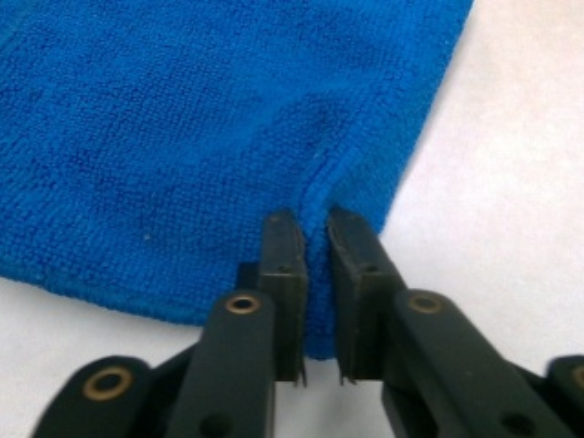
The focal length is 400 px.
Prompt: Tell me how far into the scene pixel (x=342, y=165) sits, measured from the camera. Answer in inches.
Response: roughly 3.9in

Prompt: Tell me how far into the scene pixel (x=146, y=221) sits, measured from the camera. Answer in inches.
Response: roughly 3.9in

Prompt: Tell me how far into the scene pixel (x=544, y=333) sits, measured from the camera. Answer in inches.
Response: roughly 4.4in

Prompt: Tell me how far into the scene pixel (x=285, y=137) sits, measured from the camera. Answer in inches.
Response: roughly 4.1in

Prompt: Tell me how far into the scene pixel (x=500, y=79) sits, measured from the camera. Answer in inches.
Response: roughly 5.7in

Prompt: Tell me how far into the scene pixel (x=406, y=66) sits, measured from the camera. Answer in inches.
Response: roughly 4.5in

